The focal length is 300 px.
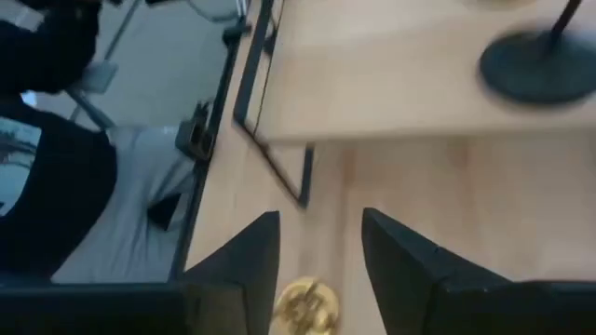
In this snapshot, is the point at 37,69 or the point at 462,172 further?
the point at 37,69

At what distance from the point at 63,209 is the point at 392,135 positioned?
0.728 m

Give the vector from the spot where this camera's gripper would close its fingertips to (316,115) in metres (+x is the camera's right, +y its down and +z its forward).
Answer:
(0.006, -0.061, 0.132)

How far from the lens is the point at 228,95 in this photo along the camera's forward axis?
0.496m

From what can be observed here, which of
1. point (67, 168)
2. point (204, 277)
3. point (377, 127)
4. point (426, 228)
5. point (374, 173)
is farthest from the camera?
point (67, 168)

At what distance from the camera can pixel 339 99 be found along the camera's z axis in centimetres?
24.2

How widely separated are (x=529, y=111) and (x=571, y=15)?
0.055 meters

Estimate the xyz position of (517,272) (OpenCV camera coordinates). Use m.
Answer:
(0.207, 0.097, 0.278)

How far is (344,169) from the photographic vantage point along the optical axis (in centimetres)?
37.7

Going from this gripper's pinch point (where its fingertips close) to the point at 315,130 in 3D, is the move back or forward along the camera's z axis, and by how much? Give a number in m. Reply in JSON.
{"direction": "forward", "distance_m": 0.126}

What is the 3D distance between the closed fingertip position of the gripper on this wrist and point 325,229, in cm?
24.7

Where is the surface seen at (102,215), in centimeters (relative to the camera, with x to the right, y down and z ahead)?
(-47.8, 11.6, 74.2)

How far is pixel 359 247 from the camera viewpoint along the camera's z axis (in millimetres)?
329

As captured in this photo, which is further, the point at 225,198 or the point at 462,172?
the point at 225,198

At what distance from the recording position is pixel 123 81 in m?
2.070

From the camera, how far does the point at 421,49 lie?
0.240 metres

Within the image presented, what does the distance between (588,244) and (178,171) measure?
2.587 feet

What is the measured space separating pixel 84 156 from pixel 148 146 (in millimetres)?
152

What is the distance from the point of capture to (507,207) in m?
0.306

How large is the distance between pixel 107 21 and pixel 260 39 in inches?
117.22

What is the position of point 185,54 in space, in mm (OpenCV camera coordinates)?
(-731, -764, 1998)

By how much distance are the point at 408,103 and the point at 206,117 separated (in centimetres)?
32.2

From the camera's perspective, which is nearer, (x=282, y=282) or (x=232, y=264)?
(x=232, y=264)

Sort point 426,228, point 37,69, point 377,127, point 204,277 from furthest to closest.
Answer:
point 37,69, point 426,228, point 377,127, point 204,277

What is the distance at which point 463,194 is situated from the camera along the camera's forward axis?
324mm

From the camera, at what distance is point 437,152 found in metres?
0.353

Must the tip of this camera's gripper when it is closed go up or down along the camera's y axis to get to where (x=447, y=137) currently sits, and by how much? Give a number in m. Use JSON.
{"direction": "up", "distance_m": 0.040}
